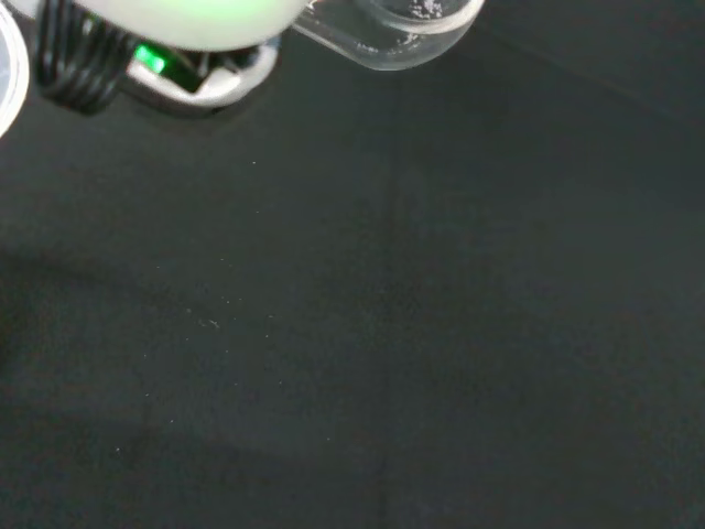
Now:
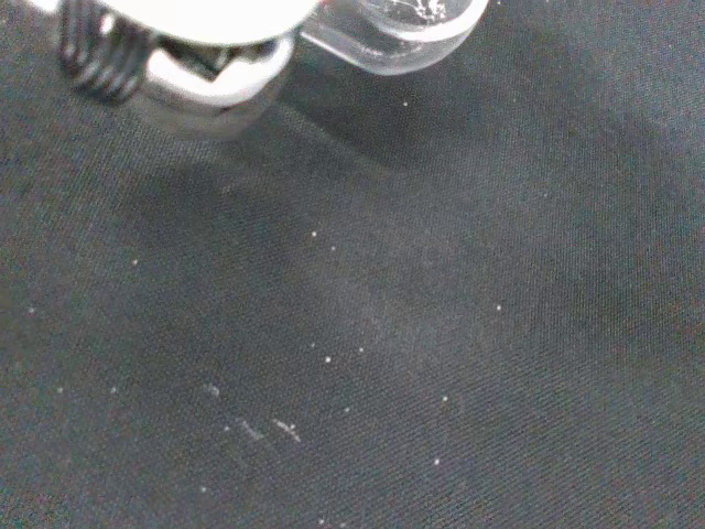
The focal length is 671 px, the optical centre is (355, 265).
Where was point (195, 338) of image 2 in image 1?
[184, 290]
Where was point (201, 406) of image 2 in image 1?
[187, 312]
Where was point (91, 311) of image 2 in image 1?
[147, 279]
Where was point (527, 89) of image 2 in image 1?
[312, 203]
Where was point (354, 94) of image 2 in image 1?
[240, 204]
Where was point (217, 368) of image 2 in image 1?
[192, 300]
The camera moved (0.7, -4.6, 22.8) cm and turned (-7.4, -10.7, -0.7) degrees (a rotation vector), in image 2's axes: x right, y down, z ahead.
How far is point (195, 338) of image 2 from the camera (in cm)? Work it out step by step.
Match in image 1: (184, 290)
Lens distortion: small
Without the rotation = (184, 290) rotated by (7.4, 10.7, 0.7) degrees = (313, 202)
Disparity in y = 202 - 338 = -136 px
Pixels from centre = 202 - 265 = -63 px
Depth = (focal length · move down - pixels from centre · move ahead) / disparity = (671 · (-4.6) - (-63) · 22.8) / (-136) = (-3086.6 - (-1436.4)) / (-136) = -1650.2 / (-136) = 12.1 cm
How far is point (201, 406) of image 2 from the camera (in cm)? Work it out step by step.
Match in image 1: (187, 312)
Lens distortion: small
Without the rotation = (187, 312) rotated by (7.4, 10.7, 0.7) degrees = (316, 224)
Disparity in y = 224 - 406 = -182 px
Pixels from centre = 224 - 265 = -41 px
Depth = (focal length · move down - pixels from centre · move ahead) / disparity = (671 · (-4.6) - (-41) · 22.8) / (-182) = (-3086.6 - (-934.8)) / (-182) = -2151.8 / (-182) = 11.8 cm
